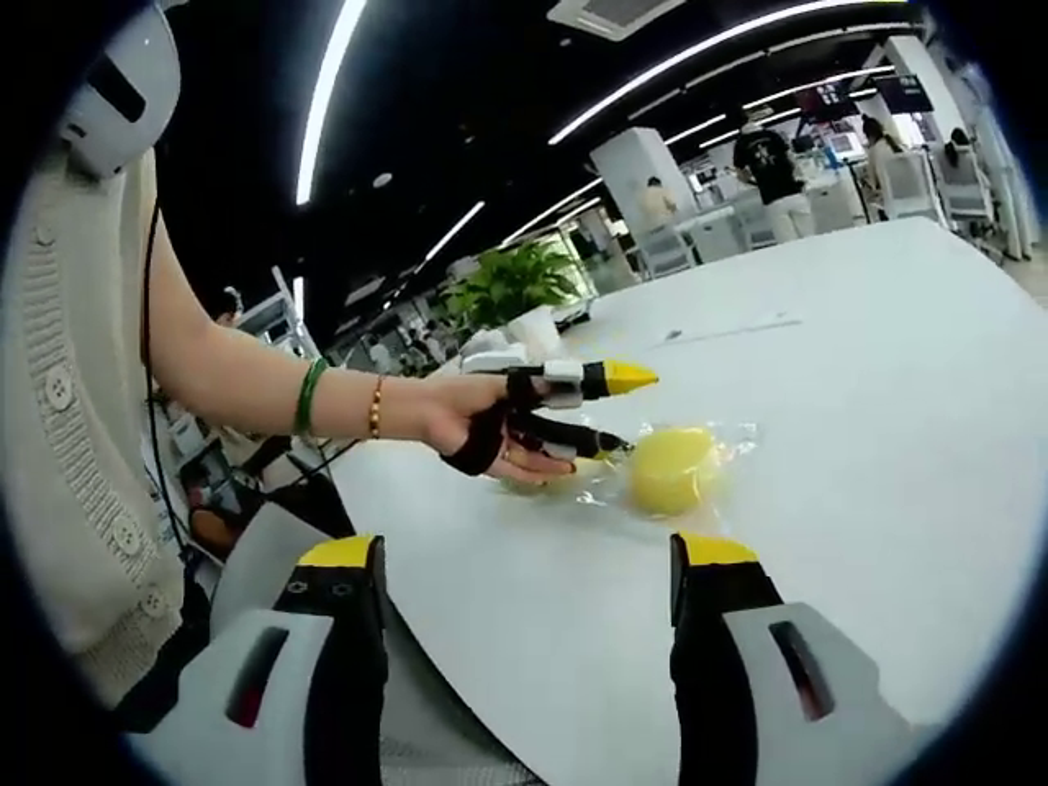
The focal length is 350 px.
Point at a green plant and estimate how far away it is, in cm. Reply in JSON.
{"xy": [521, 279], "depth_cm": 88.7}
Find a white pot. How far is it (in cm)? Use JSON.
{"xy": [533, 328], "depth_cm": 92.7}
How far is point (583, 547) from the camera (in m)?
0.27
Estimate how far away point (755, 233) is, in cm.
231.1
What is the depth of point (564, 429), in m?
0.32
